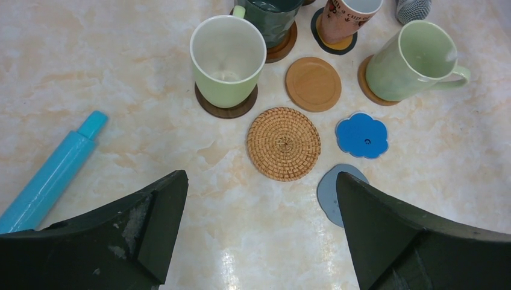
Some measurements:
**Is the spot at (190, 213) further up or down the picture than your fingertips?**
down

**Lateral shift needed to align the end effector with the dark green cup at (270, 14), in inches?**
right: 0.5 inches

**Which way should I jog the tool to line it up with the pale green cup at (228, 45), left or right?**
left

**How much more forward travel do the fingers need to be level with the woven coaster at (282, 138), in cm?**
approximately 16.7 centimetres

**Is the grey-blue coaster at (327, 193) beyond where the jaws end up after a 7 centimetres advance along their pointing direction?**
yep

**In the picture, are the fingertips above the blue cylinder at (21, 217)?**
yep

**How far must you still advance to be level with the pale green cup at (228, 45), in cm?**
approximately 22.0 centimetres

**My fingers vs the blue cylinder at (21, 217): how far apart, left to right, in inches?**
left: 10.0 inches

